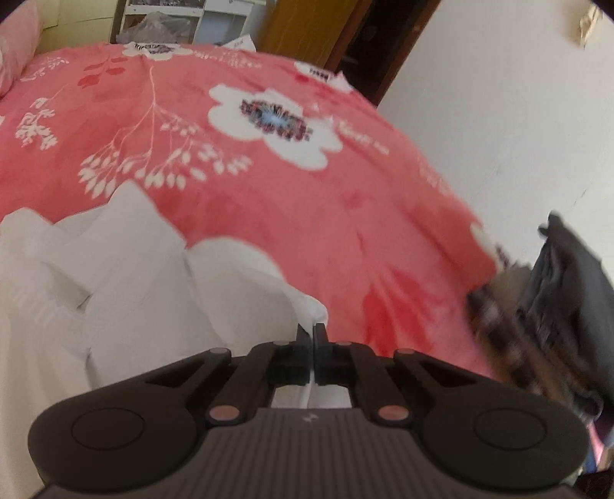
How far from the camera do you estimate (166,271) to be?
17.9 cm

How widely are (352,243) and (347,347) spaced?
0.19m

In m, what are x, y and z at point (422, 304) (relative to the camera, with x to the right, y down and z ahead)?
(0.118, 0.044, 0.278)

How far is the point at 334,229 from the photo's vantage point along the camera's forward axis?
0.954 ft

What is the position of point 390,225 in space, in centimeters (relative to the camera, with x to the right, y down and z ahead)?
(10.1, -4.4, 34.1)

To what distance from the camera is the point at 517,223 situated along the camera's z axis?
3.291 ft

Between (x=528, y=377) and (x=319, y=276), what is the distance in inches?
10.14

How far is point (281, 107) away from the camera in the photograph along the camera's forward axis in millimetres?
440

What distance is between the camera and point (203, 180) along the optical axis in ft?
0.84

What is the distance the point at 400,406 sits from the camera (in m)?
0.06

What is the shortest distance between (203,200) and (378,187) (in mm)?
249

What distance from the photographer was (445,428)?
0.169 ft

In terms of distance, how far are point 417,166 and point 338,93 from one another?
287 mm

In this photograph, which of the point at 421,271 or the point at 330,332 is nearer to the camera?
the point at 330,332

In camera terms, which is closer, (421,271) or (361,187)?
(421,271)

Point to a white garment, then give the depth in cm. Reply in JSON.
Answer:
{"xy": [127, 276], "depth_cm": 16.1}

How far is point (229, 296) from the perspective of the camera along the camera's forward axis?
0.18 meters

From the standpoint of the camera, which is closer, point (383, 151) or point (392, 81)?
point (383, 151)

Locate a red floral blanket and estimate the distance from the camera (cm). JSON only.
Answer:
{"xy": [292, 200], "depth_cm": 29.3}
